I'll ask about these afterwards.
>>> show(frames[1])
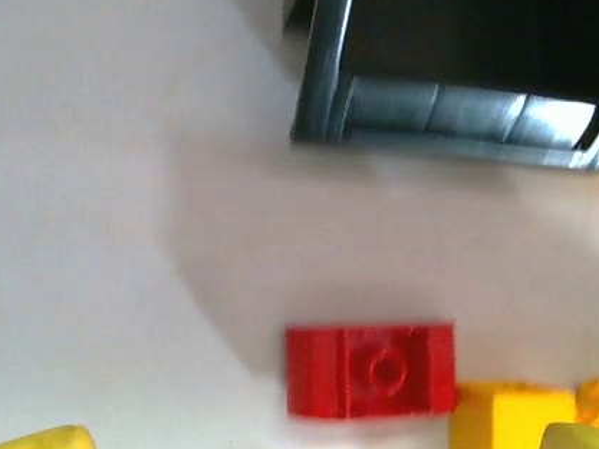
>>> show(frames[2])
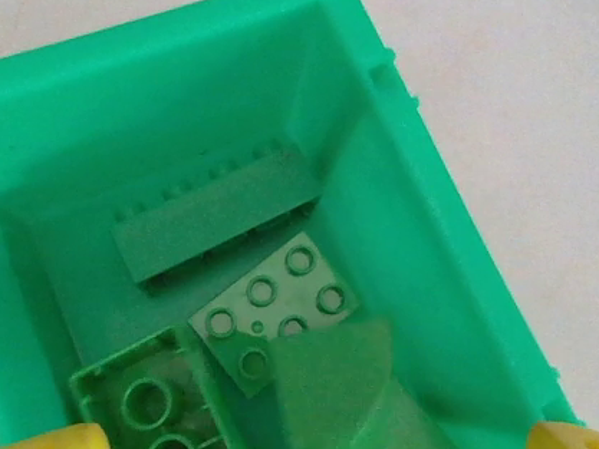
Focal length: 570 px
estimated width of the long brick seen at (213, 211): 1.9 cm
